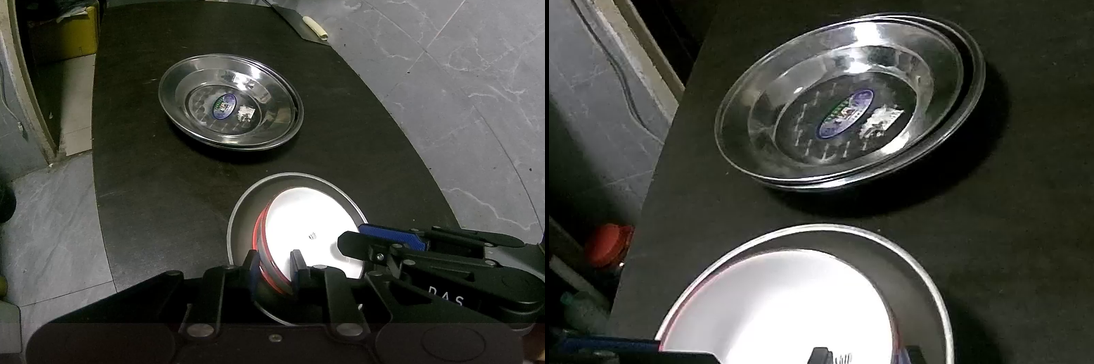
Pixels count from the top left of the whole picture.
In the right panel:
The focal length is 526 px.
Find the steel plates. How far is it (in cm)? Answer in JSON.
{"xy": [848, 105], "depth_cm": 33.2}
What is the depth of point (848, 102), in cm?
33.3
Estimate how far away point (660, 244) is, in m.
0.324
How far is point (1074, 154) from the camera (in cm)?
27.0
